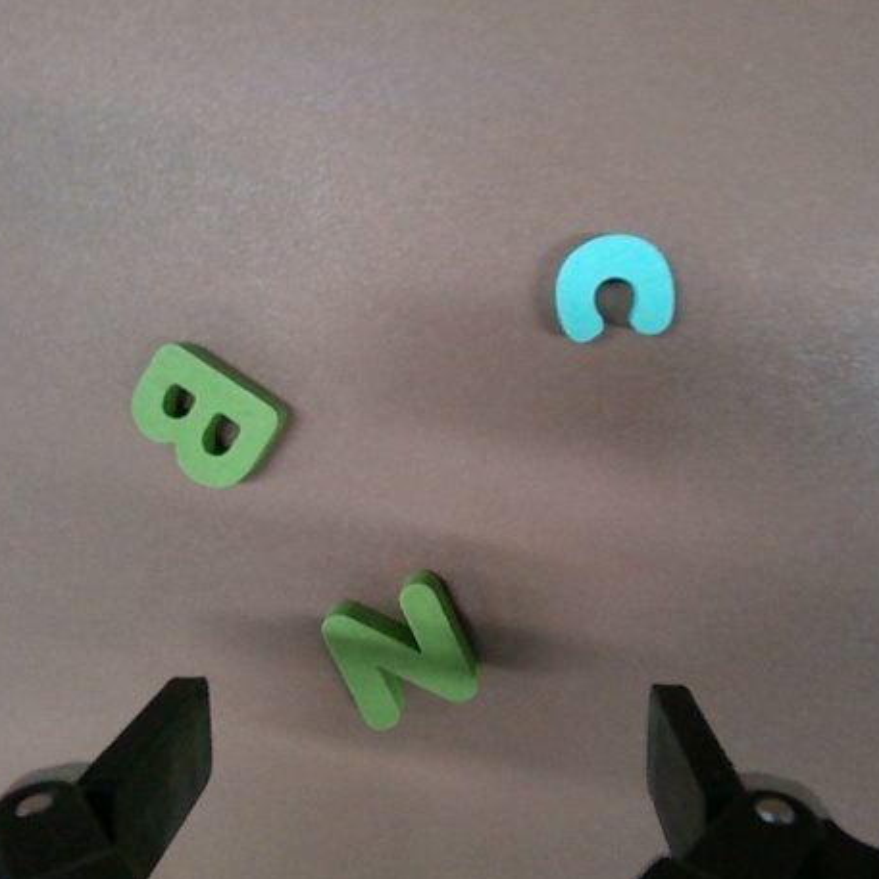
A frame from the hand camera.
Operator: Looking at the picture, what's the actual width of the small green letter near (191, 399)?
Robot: approximately 3.2 centimetres
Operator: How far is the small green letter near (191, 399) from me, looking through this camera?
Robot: approximately 17.1 centimetres
